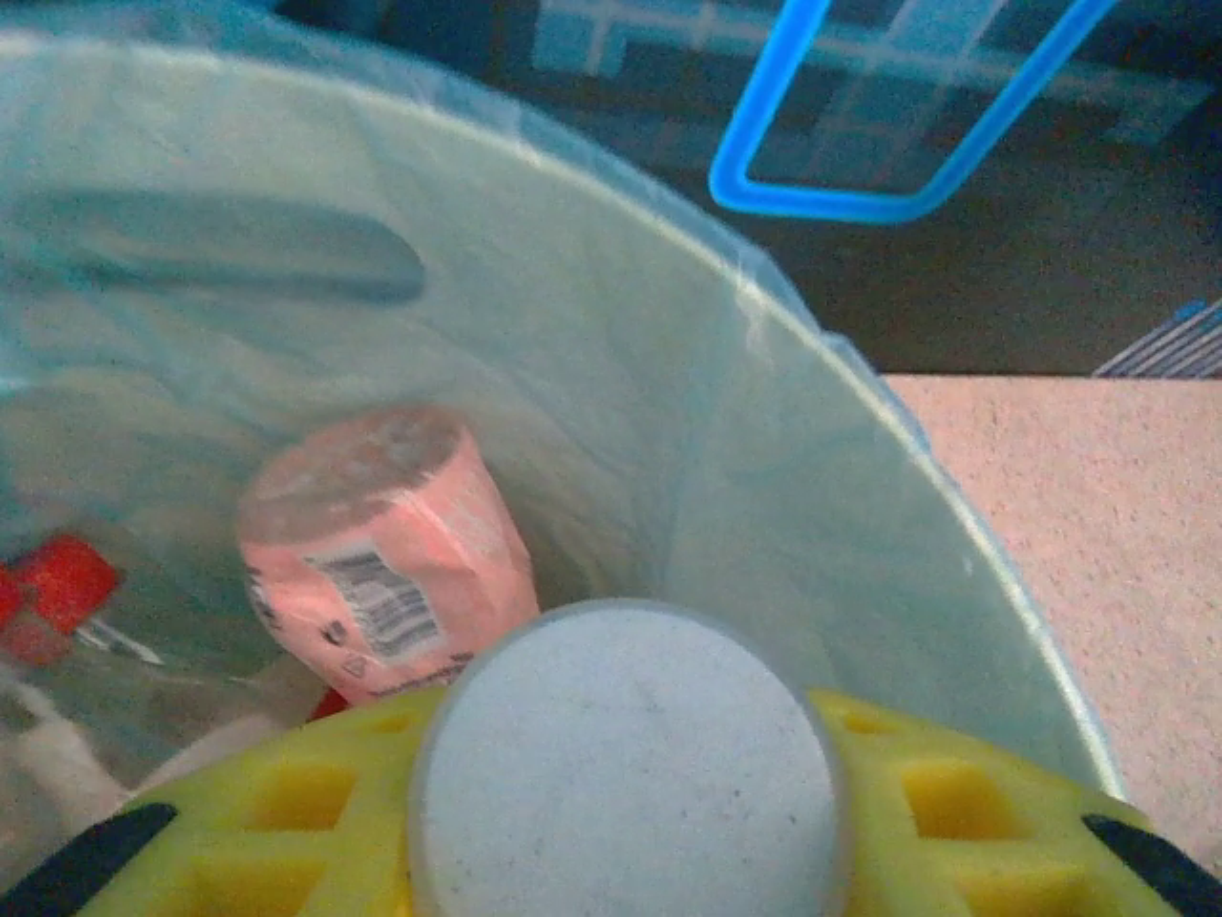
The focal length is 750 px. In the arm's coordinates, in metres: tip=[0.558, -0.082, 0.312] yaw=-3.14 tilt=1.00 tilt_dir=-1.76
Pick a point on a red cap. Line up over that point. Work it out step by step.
Red cap: pixel (62, 583)
Spot straight below the gripper: (620, 730)
Gap right in the picture ≈ -0.123 m
Gap up in the picture ≈ 0.050 m
Picture right, in the arm's axes = (cos(yaw), sin(yaw)) = (cos(-3.14), sin(-3.14)) = (-1.000, -0.002)
Picture up, in the arm's axes = (-sin(yaw), cos(yaw)) = (0.002, -1.000)
Move = gap right × picture right + gap up × picture up = -0.123 × (-1.000, -0.002) + 0.050 × (0.002, -1.000) = (0.123, -0.050) m
Goal = tip + move = (0.558, -0.082) + (0.123, -0.050) = (0.681, -0.132) m
Length of the move = √(0.123² + (-0.050)²) = 0.133 m
Already lined up (within 0.02 m)? 0.133 ≥ 0.02, so no
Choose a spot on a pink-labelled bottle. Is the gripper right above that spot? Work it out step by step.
Pink-labelled bottle: pixel (382, 545)
Spot straight below the gripper: (620, 730)
Gap right in the picture ≈ -0.036 m
Gap up in the picture ≈ 0.045 m
Picture right, in the arm's axes = (cos(yaw), sin(yaw)) = (cos(-3.14), sin(-3.14)) = (-1.000, -0.002)
Picture up, in the arm's axes = (-sin(yaw), cos(yaw)) = (0.002, -1.000)
Move = gap right × picture right + gap up × picture up = -0.036 × (-1.000, -0.002) + 0.045 × (0.002, -1.000) = (0.036, -0.045) m
Goal = tip + move = (0.558, -0.082) + (0.036, -0.045) = (0.594, -0.127) m
Length of the move = √(0.036² + (-0.045)²) = 0.058 m
Lined up (within 0.02 m)? 0.058 ≥ 0.02, so no
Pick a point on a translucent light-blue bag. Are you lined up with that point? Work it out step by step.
Translucent light-blue bag: pixel (841, 516)
Spot straight below the gripper: (620, 730)
Gap right in the picture ≈ 0.040 m
Gap up in the picture ≈ 0.037 m
Picture right, in the arm's axes = (cos(yaw), sin(yaw)) = (cos(-3.14), sin(-3.14)) = (-1.000, -0.002)
Picture up, in the arm's axes = (-sin(yaw), cos(yaw)) = (0.002, -1.000)
Move = gap right × picture right + gap up × picture up = 0.040 × (-1.000, -0.002) + 0.037 × (0.002, -1.000) = (-0.040, -0.037) m
Goal = tip + move = (0.558, -0.082) + (-0.040, -0.037) = (0.518, -0.119) m
Length of the move = √((-0.040)² + (-0.037)²) = 0.054 m
Lined up (within 0.02 m)? 0.054 ≥ 0.02, so no
